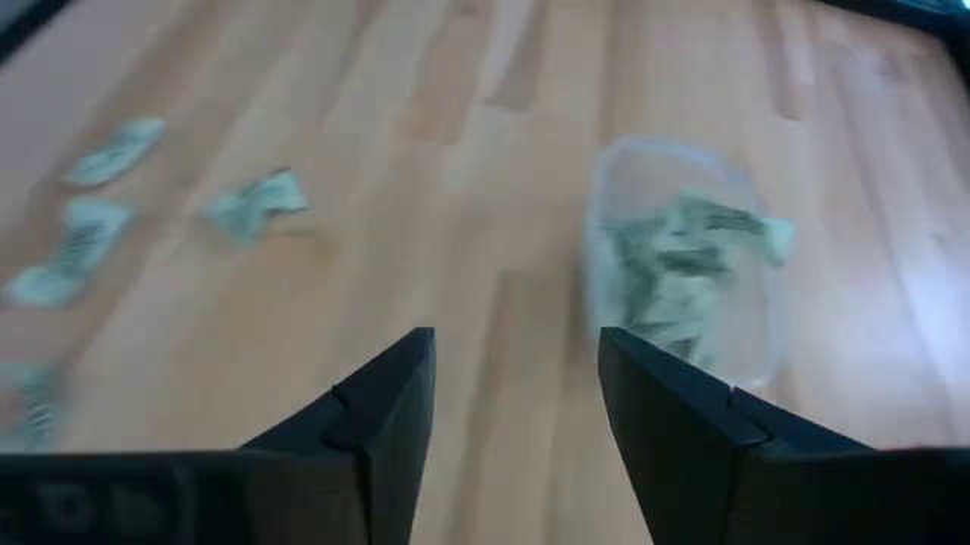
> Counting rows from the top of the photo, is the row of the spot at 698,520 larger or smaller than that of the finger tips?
larger
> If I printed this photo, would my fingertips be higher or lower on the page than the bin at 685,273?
lower
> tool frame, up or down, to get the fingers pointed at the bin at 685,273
down
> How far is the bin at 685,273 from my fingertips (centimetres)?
17.1 centimetres
